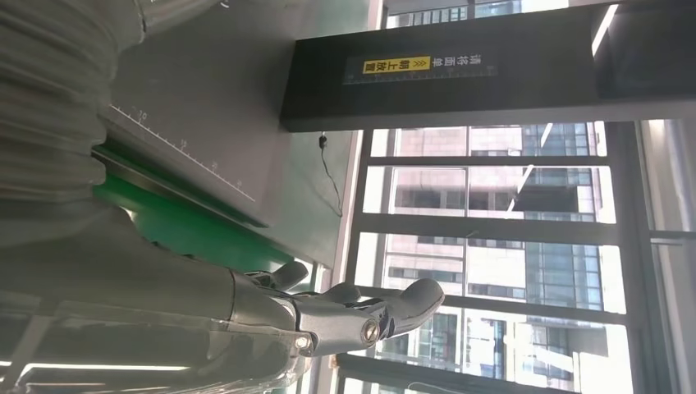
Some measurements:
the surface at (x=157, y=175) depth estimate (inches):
13.4
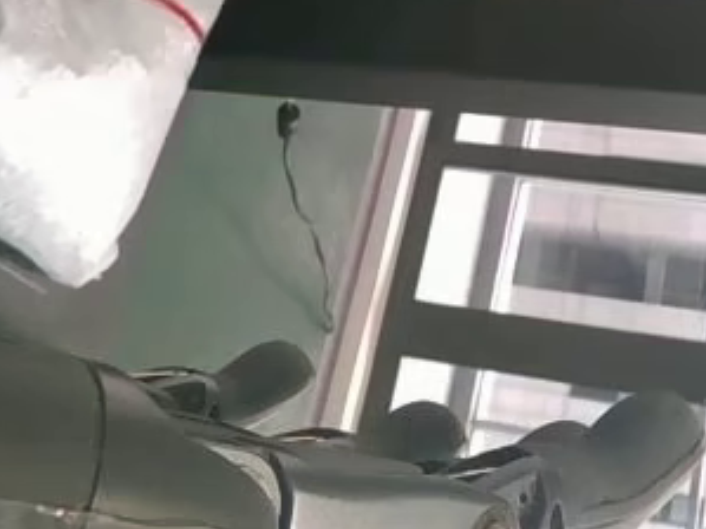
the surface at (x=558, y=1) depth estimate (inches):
17.2
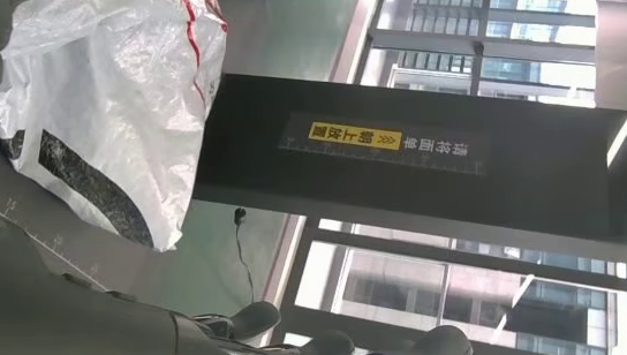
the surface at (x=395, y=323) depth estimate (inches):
133.1
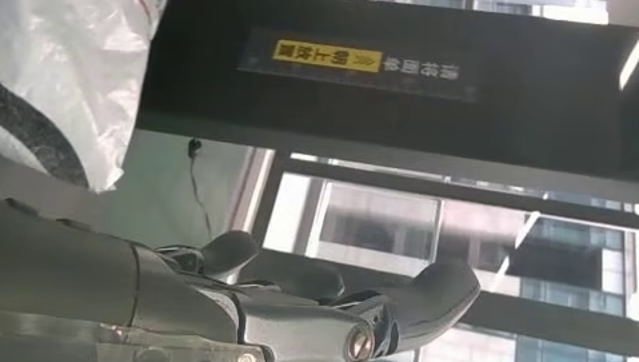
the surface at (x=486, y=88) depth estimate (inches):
17.6
